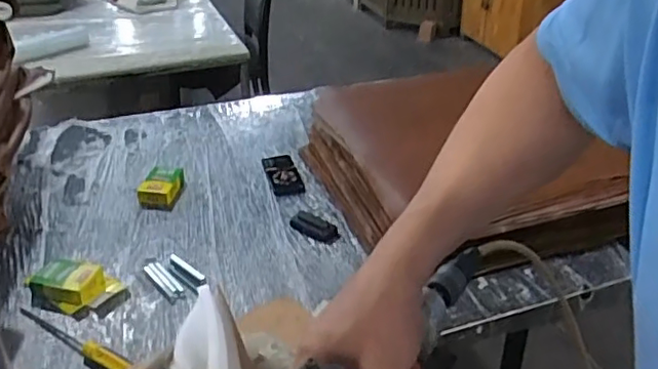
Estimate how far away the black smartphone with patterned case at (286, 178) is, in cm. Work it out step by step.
Opposite edges: (275, 156), (292, 195)
Actual span ≈ 11.1 cm
Apparent span = √((292 - 275)² + (195 - 156)²) = 43 px
Focal length ≈ 590 px
Depth = focal length × actual span / apparent span = 590 × 11.1 / 43 = 152.3 cm
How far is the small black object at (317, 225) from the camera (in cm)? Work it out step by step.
Opposite edges: (292, 216), (338, 239)
Actual span ≈ 11.3 cm
Apparent span = √((338 - 292)² + (239 - 216)²) = 51 px
Depth = focal length × actual span / apparent span = 590 × 11.3 / 51 = 130.7 cm
